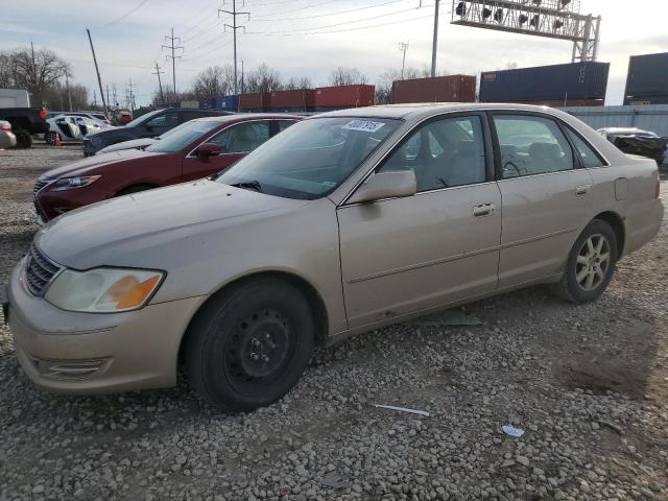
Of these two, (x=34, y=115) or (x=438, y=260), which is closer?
(x=438, y=260)

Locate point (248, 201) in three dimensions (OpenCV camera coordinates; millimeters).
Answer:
(-487, -278, 3021)

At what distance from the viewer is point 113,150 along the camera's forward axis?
7.57m

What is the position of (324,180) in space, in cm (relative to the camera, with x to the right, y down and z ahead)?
(-6, -43, 319)

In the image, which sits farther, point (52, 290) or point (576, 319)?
point (576, 319)

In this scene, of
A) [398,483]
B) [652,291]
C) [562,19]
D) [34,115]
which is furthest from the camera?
[562,19]

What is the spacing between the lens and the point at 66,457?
8.11ft

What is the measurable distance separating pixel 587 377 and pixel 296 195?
2122 millimetres

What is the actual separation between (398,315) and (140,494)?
5.66ft

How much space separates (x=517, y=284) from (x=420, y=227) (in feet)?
3.73

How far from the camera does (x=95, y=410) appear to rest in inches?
112

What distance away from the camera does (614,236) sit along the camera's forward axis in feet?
14.5

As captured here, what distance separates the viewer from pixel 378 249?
120 inches

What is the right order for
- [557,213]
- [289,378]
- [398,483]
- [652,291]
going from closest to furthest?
[398,483], [289,378], [557,213], [652,291]

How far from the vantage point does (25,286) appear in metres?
2.71

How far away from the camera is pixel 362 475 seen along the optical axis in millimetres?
2387

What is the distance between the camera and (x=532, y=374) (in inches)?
131

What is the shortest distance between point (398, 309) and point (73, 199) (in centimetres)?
384

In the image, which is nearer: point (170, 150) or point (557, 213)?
point (557, 213)

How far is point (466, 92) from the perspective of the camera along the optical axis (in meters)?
28.4

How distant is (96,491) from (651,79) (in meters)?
34.0

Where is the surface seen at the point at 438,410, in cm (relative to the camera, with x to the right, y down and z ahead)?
(58, 88, 290)

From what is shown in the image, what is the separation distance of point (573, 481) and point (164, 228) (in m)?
2.28
